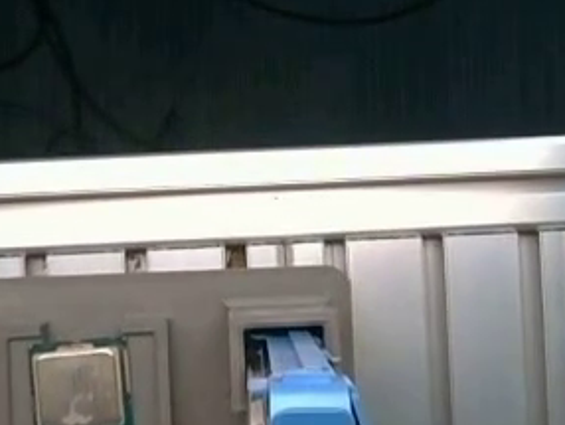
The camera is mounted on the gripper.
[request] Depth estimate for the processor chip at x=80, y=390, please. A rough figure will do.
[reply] Roughly 0.29 m from the viewpoint.
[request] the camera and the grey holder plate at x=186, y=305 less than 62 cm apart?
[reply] yes
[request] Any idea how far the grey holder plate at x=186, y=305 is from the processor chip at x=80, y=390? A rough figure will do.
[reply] Roughly 0.05 m.
